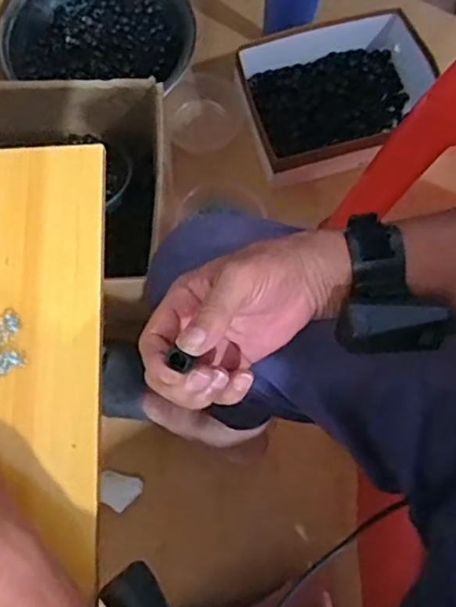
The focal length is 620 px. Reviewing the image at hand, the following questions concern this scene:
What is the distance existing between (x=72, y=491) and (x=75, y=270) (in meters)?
0.156

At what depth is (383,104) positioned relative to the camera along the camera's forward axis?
3.344ft

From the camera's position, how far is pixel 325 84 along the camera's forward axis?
3.331 ft

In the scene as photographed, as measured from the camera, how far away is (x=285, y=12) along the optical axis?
3.229 ft

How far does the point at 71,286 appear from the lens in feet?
1.509

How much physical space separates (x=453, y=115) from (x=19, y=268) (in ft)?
1.399

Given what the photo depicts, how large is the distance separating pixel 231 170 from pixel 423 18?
0.441 metres

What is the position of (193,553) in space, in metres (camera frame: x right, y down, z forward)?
(-0.047, 0.332, 0.856)

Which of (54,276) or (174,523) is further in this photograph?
(174,523)

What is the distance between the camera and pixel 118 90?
81.9cm

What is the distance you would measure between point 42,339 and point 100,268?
0.219ft

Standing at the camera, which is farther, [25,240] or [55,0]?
[55,0]

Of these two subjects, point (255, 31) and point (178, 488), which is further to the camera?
point (255, 31)

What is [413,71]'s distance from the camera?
38.54 inches

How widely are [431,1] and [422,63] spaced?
0.213m

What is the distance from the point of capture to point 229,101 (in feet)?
3.315

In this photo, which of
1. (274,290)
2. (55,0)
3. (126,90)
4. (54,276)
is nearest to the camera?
(274,290)

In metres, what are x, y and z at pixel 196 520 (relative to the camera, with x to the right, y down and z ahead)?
(-0.044, 0.295, 0.876)

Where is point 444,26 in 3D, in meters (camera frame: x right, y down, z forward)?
(0.384, -0.492, 1.077)

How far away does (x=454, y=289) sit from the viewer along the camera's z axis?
427 mm

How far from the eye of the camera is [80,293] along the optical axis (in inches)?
18.08

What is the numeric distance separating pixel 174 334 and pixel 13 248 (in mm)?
162

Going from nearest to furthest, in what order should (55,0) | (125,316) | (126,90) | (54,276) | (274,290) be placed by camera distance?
(274,290), (54,276), (126,90), (125,316), (55,0)
